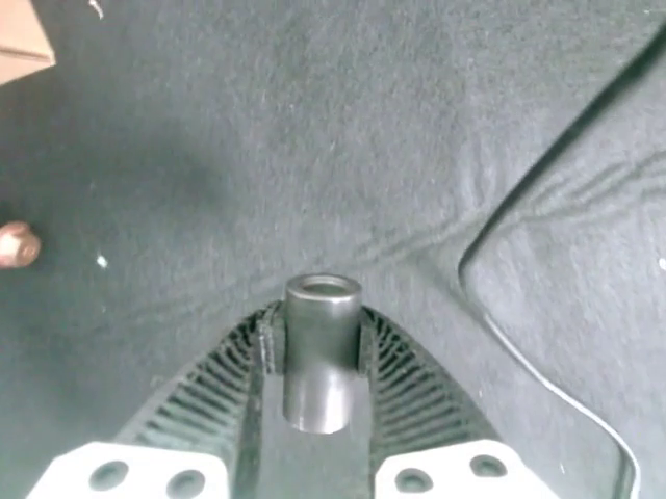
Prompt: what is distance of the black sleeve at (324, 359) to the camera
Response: Somewhere near 11.7 centimeters.

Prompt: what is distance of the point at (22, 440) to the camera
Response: Somewhere near 24.4 centimeters.

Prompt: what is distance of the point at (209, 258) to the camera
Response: Somewhere near 20.7 centimeters.

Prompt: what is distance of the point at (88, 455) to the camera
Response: Somewhere near 7.4 centimeters.

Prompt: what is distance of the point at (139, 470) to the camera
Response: Somewhere near 7.2 centimeters.

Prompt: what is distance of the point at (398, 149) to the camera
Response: Somewhere near 18.8 centimeters.

